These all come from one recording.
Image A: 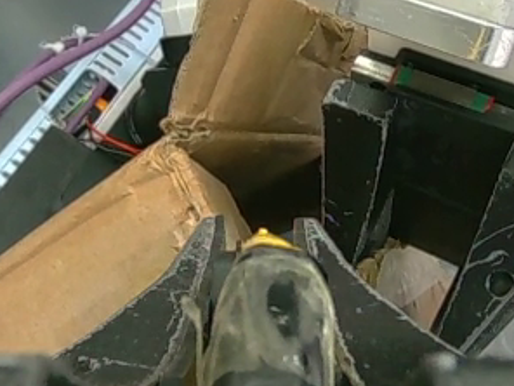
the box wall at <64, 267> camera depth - 21.7 centimeters
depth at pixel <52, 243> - 22.2 centimeters
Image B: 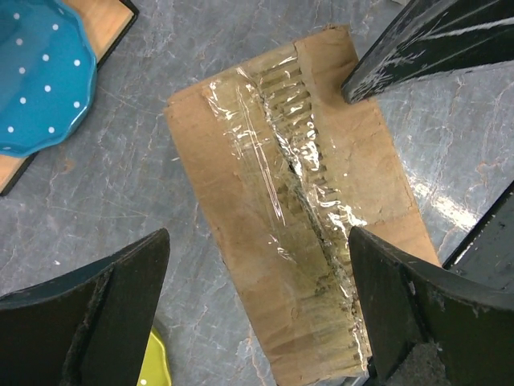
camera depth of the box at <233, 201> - 16.2 centimeters
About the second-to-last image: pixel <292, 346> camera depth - 8.2 centimeters
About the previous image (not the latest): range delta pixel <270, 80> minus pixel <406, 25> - 7.3 centimeters
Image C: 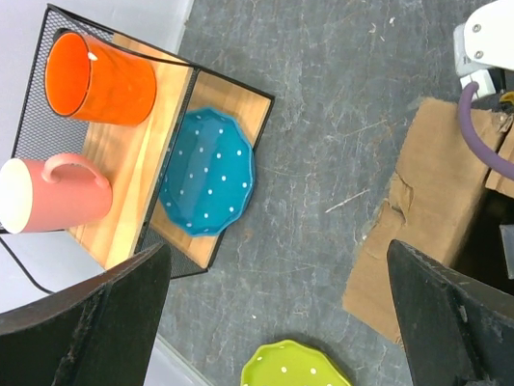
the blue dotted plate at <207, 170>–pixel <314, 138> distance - 17.8 centimeters
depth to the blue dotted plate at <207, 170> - 59.6 centimeters
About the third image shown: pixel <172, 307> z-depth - 67.5 centimeters
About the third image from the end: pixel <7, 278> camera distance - 23.0 centimeters
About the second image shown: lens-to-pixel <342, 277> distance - 16.0 centimeters
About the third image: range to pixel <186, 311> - 65.6 centimeters
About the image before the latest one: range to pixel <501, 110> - 35.9 centimeters
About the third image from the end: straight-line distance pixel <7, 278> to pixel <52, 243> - 2.3 centimeters
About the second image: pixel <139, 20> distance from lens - 38.3 centimeters
